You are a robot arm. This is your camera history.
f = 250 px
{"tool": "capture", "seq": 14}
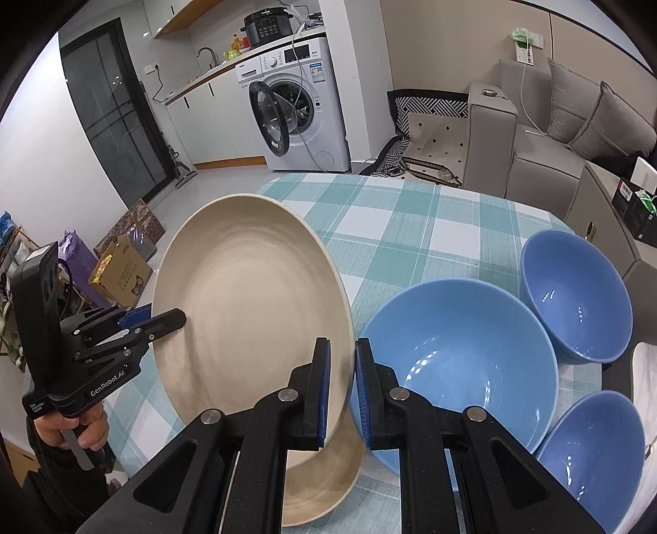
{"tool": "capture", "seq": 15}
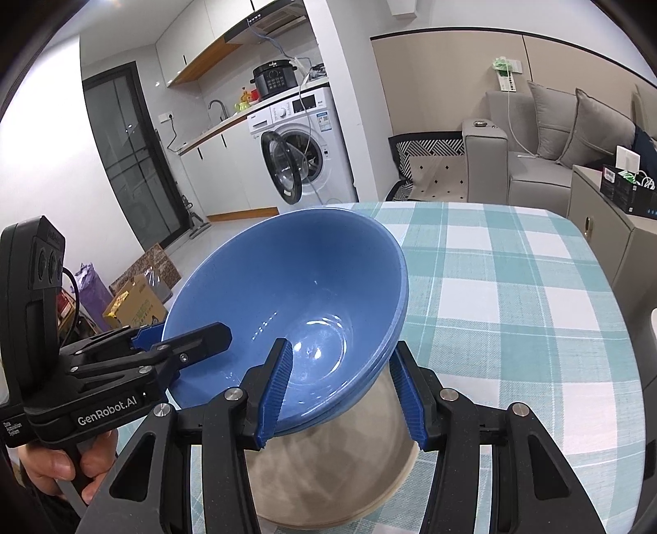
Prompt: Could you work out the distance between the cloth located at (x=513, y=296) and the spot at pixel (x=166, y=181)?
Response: Around 108.0 inches

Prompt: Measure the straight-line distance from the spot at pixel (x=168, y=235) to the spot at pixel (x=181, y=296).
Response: Around 99.8 inches

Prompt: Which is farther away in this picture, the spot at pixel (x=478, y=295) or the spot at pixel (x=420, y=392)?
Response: The spot at pixel (x=478, y=295)

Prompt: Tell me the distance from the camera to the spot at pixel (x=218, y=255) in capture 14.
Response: Around 7.3 inches

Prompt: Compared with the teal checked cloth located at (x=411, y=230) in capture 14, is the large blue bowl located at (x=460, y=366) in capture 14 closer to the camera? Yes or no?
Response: Yes

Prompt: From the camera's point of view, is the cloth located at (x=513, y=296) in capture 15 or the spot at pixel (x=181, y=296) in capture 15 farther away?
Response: The cloth located at (x=513, y=296) in capture 15

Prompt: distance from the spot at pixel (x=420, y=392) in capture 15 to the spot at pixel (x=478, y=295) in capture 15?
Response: Around 9.8 inches

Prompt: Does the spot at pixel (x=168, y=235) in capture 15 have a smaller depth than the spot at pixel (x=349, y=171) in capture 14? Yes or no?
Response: No

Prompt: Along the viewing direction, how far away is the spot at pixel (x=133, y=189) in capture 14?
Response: Around 63.6 inches

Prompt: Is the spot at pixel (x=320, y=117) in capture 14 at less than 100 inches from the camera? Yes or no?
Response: Yes

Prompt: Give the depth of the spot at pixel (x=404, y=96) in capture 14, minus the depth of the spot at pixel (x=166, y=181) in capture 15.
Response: -25.5 inches

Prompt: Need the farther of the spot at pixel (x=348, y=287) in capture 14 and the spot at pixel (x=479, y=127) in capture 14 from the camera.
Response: The spot at pixel (x=479, y=127) in capture 14

